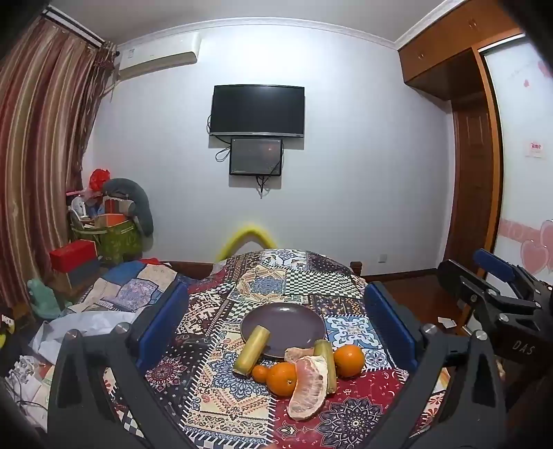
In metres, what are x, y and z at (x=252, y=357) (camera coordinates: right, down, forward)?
(-0.045, 0.246, 0.328)

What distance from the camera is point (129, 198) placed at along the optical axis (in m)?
1.40

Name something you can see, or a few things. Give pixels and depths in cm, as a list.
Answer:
- purple plate (287,325): 46.9 cm
- pomelo wedge (308,389): 24.7 cm

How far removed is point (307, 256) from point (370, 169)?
1157 millimetres

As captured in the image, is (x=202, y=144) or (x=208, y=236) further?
(x=208, y=236)

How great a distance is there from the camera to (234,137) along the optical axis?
1.48 meters

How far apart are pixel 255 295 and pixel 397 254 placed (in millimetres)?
1760

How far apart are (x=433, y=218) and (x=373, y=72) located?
1584 millimetres

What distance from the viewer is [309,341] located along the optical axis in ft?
1.34

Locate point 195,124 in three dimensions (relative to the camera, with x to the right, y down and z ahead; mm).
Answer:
(-658, -790, 1487)

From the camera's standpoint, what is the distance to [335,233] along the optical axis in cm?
175.3

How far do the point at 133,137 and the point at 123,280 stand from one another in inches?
51.79

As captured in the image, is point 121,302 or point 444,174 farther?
point 444,174

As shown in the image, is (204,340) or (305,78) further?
(305,78)

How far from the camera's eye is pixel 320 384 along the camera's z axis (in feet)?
0.82

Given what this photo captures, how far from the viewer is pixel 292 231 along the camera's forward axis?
172.5 cm

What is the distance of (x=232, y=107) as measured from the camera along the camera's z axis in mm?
1420

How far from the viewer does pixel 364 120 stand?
5.124 feet
